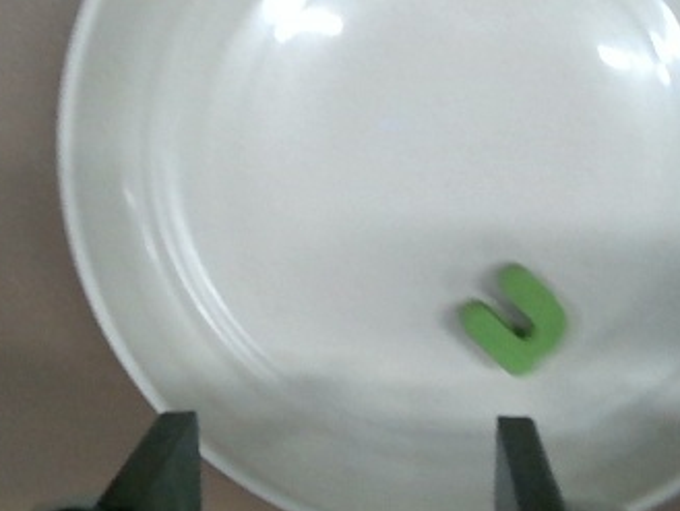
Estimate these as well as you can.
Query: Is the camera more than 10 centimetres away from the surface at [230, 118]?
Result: Yes
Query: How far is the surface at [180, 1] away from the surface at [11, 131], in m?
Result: 0.063 metres
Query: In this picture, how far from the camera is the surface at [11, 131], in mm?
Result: 224 millimetres
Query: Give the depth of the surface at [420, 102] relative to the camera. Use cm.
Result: 20.9 centimetres
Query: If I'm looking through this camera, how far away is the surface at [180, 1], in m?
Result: 0.199 metres
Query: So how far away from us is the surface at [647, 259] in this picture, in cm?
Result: 21.2 centimetres
